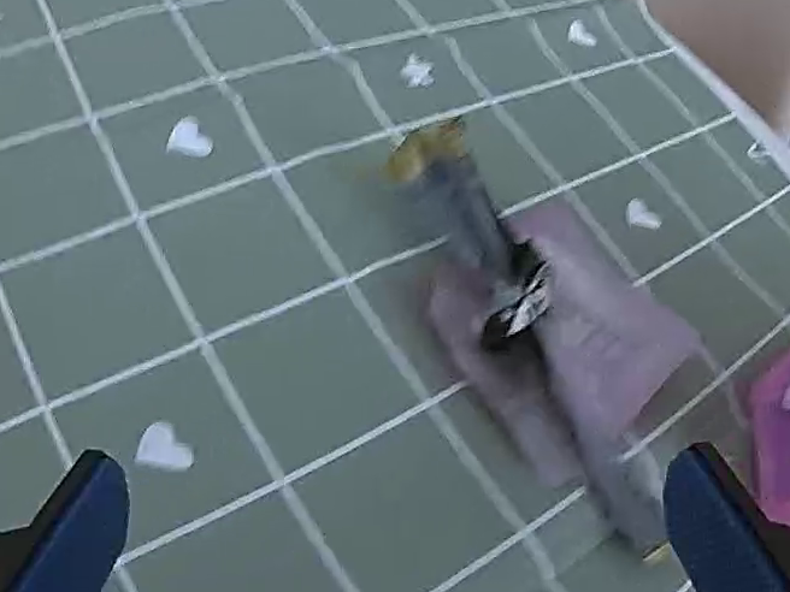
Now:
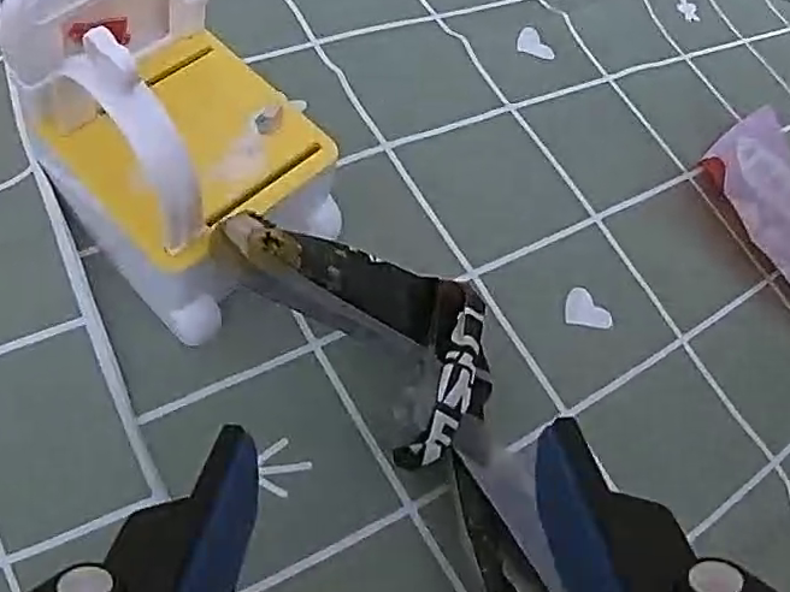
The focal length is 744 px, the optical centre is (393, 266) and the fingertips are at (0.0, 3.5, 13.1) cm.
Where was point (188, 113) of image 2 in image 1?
out of view
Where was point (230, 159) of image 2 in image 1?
out of view
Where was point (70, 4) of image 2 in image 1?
out of view
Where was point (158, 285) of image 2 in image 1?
out of view
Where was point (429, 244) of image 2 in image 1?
[10, 377]
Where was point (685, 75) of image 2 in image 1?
[385, 153]
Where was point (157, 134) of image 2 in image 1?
out of view
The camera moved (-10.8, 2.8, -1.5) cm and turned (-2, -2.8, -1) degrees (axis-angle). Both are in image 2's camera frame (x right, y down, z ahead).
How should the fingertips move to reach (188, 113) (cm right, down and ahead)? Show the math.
Match in image 1: out of view, so can't triangulate
Depth ~ 17.4 cm
Right of the camera ~ -5.0 cm
Down from the camera ~ -3.7 cm
Offset = (right, down, depth) - fingertips = (-5.0, -3.7, 17.4) - (0.0, 3.5, 13.1) = (-5.0, -7.2, 4.3) cm
Would the fingertips close on that exact spot? no
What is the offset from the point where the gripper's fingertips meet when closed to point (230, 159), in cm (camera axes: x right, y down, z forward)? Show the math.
Match in image 1: out of view, so can't triangulate
Depth ~ 17.1 cm
Right of the camera = (x - centre x) * depth / focal length = (230 - 393) * 17.1 / 744 = -3.7 cm
Down from the camera = (y - centre y) * depth / focal length = (159 - 266) * 17.1 / 744 = -2.5 cm
Offset = (right, down, depth) - fingertips = (-3.7, -2.5, 17.1) - (0.0, 3.5, 13.1) = (-3.7, -6.0, 4.0) cm
Would the fingertips close on that exact spot? no
